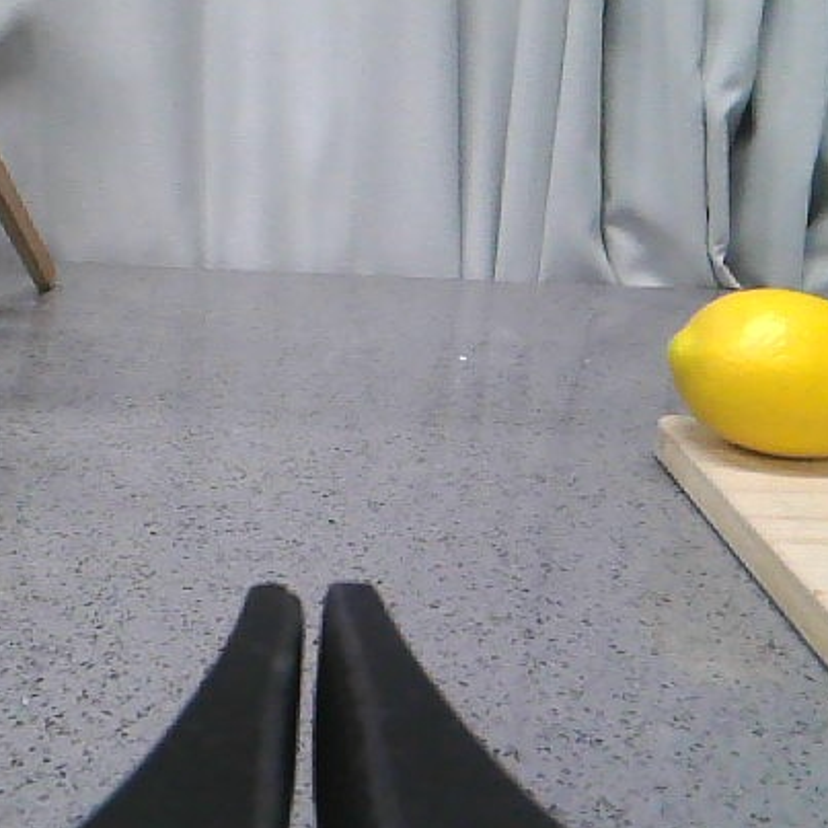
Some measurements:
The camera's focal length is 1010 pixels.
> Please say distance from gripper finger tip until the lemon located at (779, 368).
0.308 m
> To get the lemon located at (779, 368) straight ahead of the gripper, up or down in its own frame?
down
